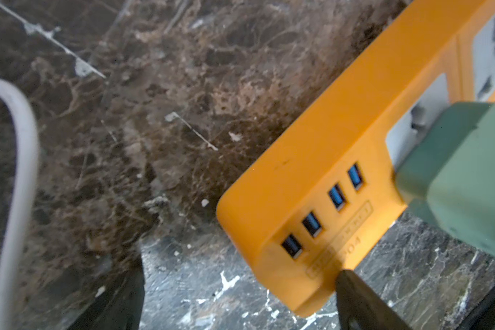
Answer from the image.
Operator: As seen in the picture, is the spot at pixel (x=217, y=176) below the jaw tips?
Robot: no
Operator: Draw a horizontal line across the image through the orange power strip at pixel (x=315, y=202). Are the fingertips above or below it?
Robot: below
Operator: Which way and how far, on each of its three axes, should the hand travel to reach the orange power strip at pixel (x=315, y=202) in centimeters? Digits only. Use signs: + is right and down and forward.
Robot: (2.6, -3.7, 0.0)
